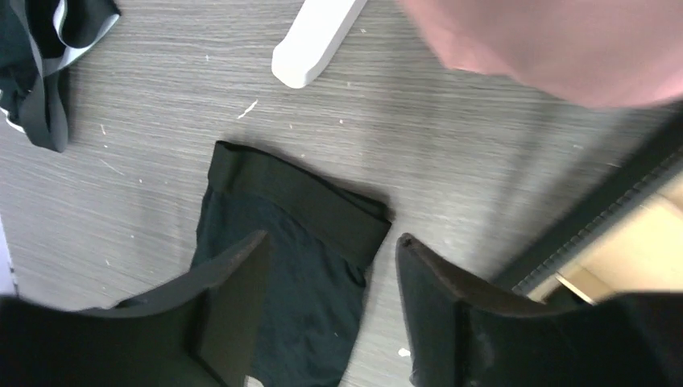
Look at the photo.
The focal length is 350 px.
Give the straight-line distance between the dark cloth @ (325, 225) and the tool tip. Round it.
The distance separating the dark cloth @ (325, 225) from the fingertips is 13 cm.
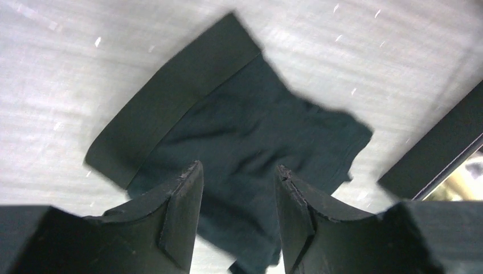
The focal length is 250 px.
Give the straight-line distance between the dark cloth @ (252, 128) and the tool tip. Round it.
The distance separating the dark cloth @ (252, 128) from the fingertips is 9 cm.
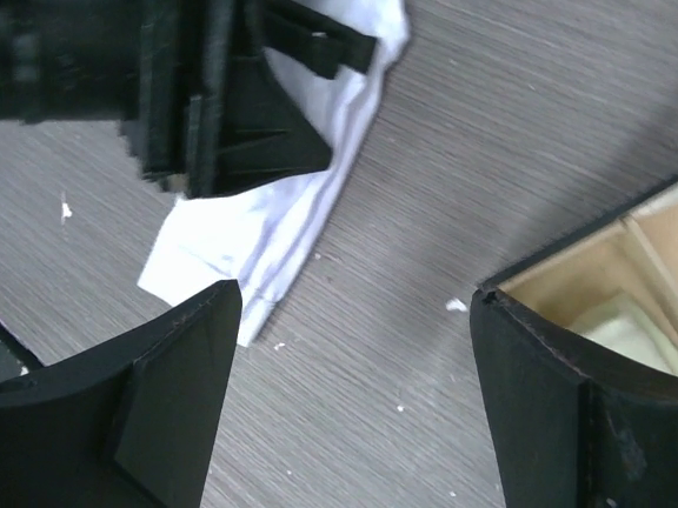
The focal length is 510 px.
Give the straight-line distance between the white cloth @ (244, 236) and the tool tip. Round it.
The distance separating the white cloth @ (244, 236) from the fingertips is 14 cm.
